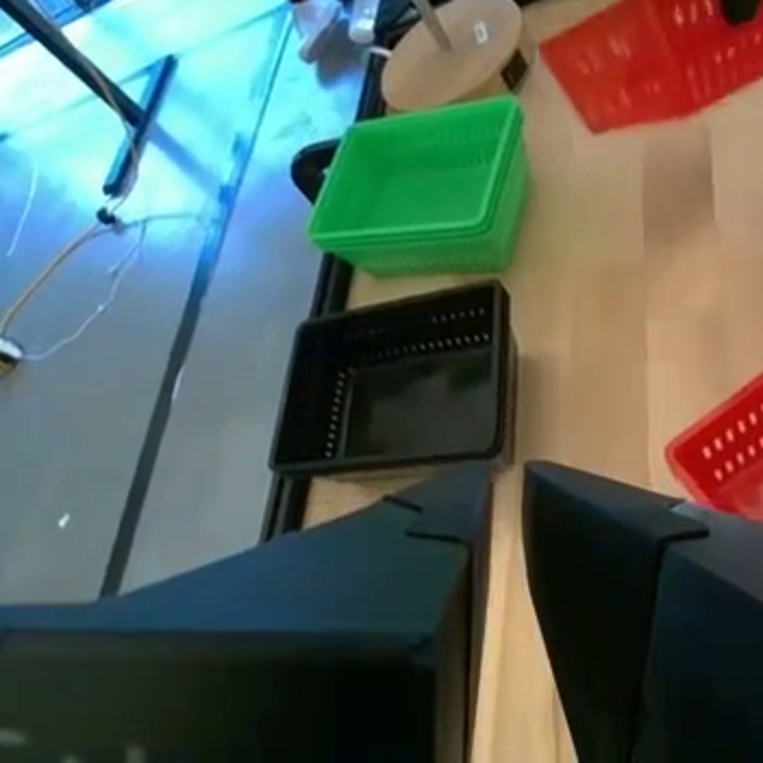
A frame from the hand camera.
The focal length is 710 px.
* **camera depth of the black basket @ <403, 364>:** 0.51m
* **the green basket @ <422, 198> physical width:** 0.16m
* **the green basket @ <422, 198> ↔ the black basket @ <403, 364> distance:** 0.15m
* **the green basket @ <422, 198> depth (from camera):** 0.57m
